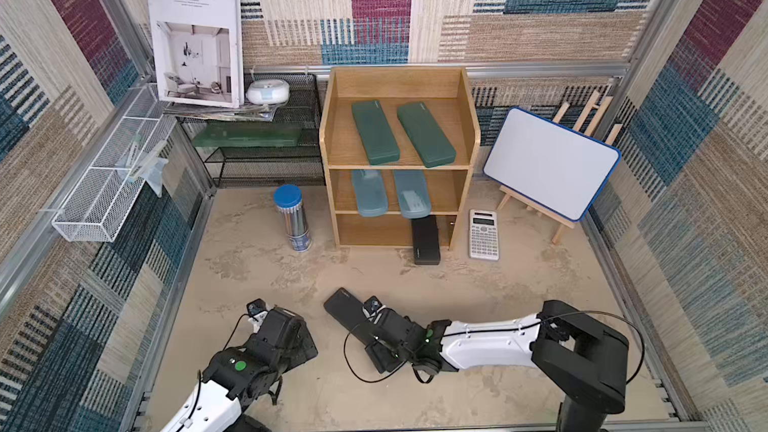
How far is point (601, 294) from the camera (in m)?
0.975
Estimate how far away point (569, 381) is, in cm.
46.8
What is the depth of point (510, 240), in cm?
109.2
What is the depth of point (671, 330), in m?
0.871
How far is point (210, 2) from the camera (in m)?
0.772
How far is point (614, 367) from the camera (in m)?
0.478
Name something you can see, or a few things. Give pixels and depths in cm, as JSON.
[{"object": "green tray on rack", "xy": [213, 134], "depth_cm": 100.8}, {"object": "white wire basket", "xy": [96, 204], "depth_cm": 72.2}, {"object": "Inedia magazine", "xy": [197, 5], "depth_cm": 77.3}, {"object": "wooden easel", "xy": [560, 223], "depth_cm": 103.2}, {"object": "black wire rack", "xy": [229, 166], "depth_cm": 120.2}, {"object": "blue-lid metal canister", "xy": [288, 197], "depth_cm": 93.5}]
